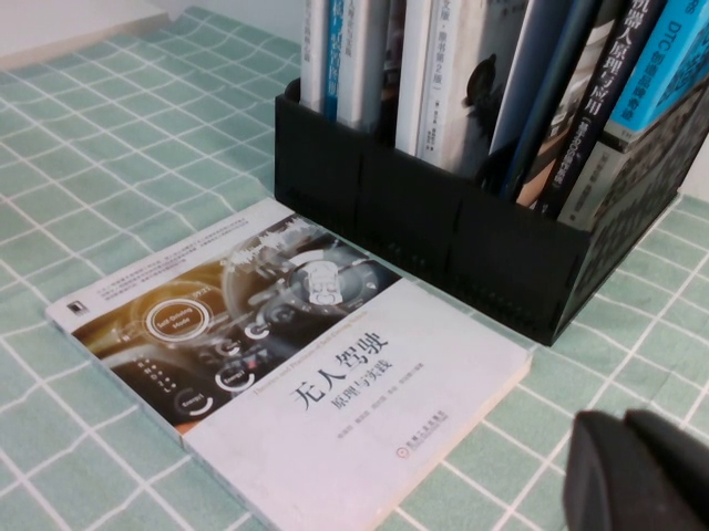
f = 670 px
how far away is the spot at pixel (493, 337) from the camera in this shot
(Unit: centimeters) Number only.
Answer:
42.5
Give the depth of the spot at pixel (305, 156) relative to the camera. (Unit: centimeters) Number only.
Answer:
49.9
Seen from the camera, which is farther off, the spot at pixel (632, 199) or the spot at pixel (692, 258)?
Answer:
spot at pixel (692, 258)
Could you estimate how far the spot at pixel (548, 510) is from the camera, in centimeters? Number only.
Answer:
34.8
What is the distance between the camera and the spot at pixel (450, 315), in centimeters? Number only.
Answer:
43.8
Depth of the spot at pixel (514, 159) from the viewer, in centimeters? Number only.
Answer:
41.9
